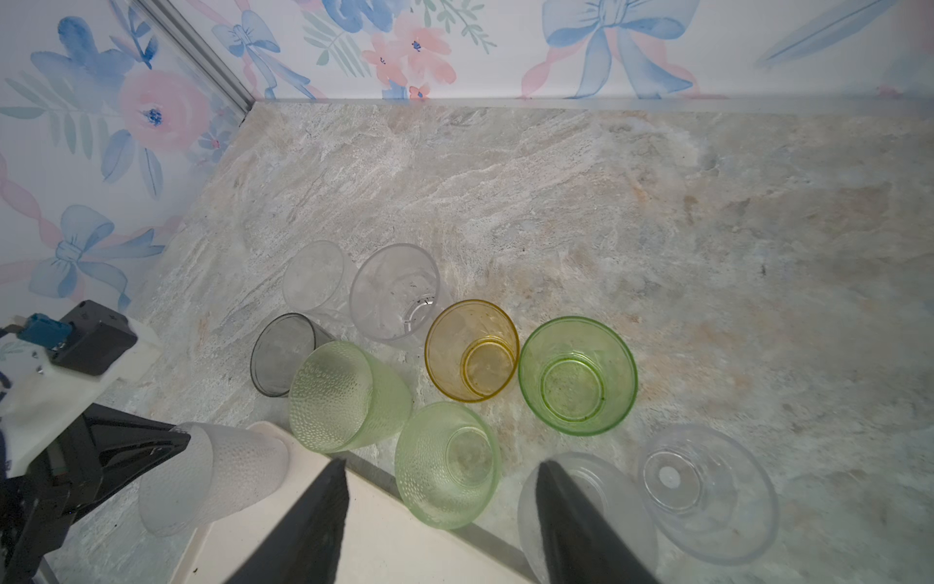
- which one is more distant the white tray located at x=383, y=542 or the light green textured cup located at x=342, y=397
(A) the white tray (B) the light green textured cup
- A
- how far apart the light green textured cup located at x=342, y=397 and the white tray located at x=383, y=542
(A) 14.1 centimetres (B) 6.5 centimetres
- A
